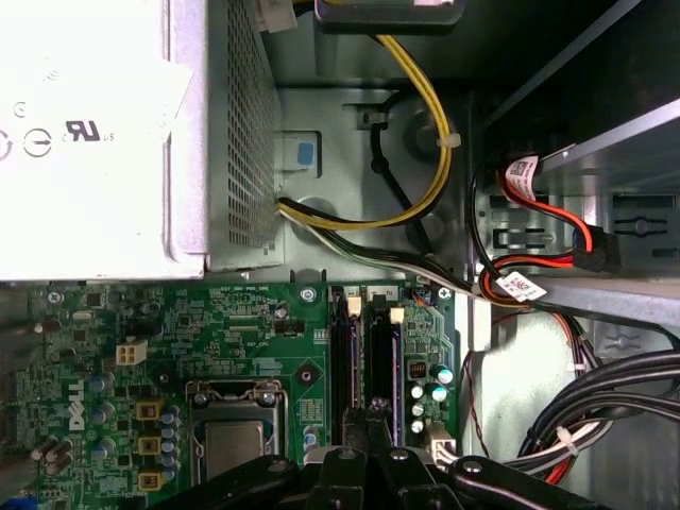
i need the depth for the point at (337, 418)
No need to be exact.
221 mm

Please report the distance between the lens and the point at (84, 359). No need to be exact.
220 mm

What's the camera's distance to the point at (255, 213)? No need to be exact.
141 mm

